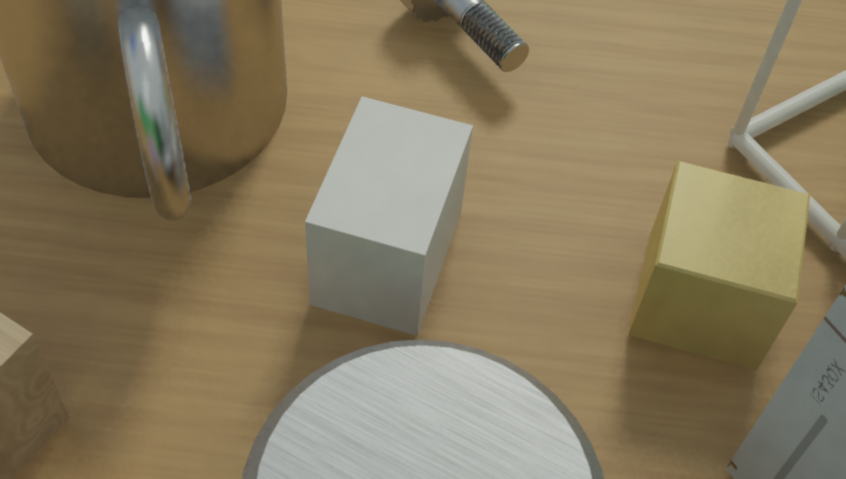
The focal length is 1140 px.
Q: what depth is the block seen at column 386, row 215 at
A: 11.7 inches
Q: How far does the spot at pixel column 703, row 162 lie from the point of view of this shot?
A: 14.4 inches
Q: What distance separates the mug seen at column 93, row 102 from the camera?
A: 12.2 inches
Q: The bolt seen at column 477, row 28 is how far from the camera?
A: 14.6 inches
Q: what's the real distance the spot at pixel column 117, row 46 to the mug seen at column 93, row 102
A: 1.0 inches
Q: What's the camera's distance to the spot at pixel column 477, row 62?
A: 15.2 inches
